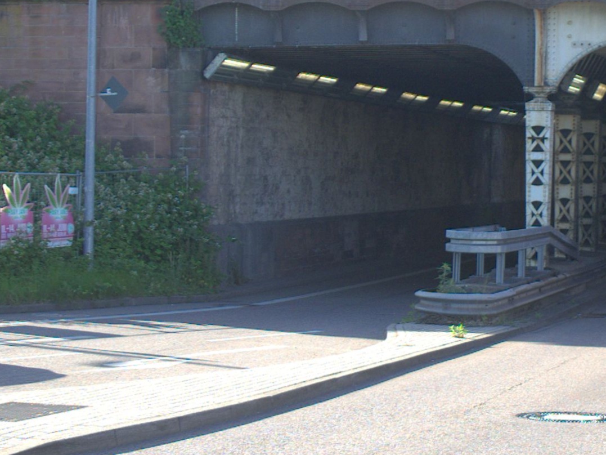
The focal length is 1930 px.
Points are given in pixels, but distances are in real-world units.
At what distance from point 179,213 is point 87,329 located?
27.7 feet

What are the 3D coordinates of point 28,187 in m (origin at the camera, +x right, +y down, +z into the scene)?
(-4.70, -0.68, 33.06)

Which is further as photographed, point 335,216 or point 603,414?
point 335,216

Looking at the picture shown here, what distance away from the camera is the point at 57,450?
11.6 metres

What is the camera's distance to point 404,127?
4931 cm

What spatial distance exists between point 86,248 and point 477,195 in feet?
95.3

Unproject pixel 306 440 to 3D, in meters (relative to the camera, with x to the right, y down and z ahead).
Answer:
(0.02, 1.45, 13.28)

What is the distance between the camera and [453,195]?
5543 cm

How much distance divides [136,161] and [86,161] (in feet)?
3.16

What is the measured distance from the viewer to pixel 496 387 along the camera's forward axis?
17866 mm

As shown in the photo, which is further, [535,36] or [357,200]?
[357,200]

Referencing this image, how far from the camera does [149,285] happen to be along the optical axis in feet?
104

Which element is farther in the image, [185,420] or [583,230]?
[583,230]

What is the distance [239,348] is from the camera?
2277 cm

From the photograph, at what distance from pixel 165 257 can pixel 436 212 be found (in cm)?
2010

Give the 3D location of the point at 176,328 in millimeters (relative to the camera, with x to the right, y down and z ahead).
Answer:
(-1714, 1357, 26162)

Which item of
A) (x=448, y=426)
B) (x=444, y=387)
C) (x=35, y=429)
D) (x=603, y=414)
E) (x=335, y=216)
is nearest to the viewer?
(x=35, y=429)

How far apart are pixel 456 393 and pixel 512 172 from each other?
4809 cm

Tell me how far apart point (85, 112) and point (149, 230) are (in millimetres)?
3746

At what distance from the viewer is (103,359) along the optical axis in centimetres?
2059

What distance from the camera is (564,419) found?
48.9ft

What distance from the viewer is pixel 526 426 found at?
14.4 meters

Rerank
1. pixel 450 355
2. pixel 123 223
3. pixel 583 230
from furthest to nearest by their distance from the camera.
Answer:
1. pixel 583 230
2. pixel 123 223
3. pixel 450 355
